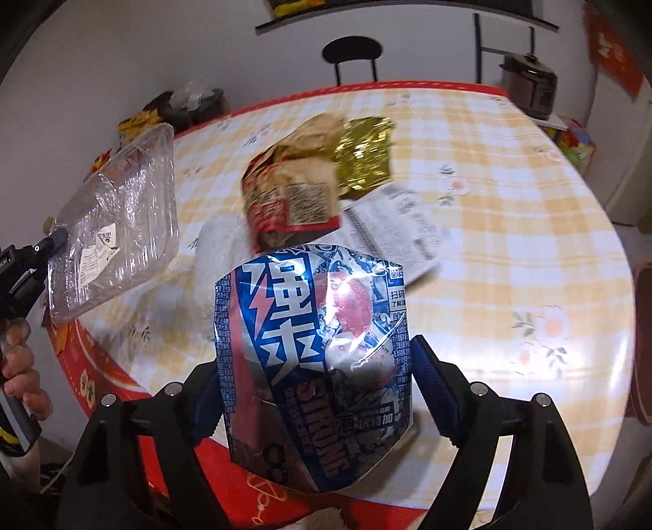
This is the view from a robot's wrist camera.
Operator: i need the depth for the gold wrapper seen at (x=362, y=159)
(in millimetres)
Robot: Close to 270 mm.
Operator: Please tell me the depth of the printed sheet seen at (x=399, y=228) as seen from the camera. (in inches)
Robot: It's roughly 7.7 in from the lens.
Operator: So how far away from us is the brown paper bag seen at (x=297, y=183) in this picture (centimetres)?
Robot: The camera is 21.9 cm from the brown paper bag seen at (x=297, y=183).
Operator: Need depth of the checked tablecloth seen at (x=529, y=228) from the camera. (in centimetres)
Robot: 19.0 cm from the camera.
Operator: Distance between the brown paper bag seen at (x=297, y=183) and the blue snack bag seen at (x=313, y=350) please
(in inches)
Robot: Straight line: 6.9 in.
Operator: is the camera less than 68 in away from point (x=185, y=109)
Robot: yes
